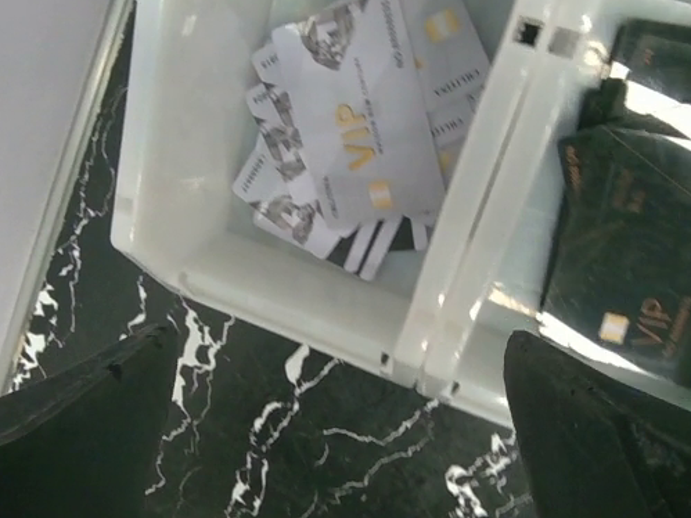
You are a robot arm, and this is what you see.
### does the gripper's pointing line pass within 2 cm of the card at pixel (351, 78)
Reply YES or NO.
YES

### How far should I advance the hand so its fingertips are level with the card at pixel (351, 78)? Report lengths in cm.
13.0 cm

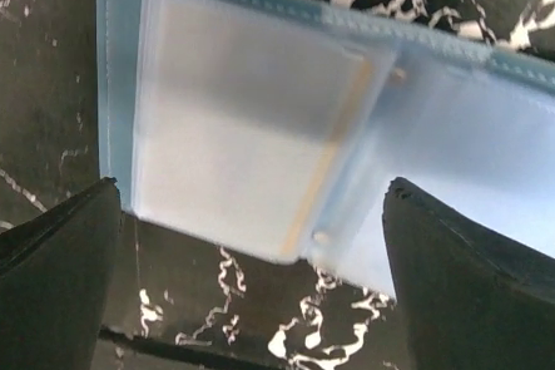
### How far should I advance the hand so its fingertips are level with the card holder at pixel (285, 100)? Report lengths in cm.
2.0 cm

